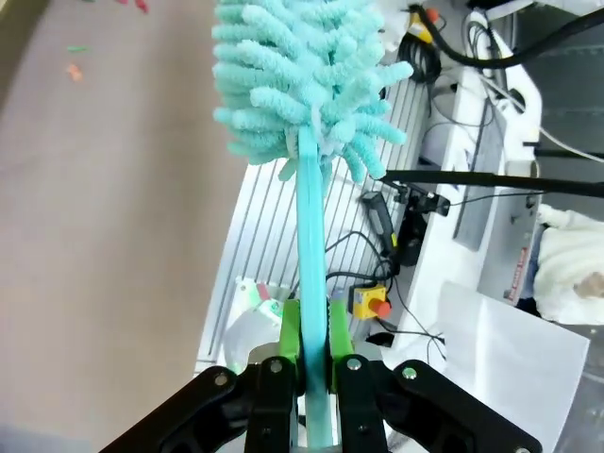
Q: Can you tell if the surface at (196, 320) is more than 90 centimetres away from the camera? Reply YES or NO.
A: NO
Q: Can you tell if the surface at (63, 71) is more than 84 centimetres away from the camera? Reply YES or NO.
A: NO
Q: Can you tell if the surface at (192, 365) is more than 67 centimetres away from the camera? Reply YES or NO.
A: NO
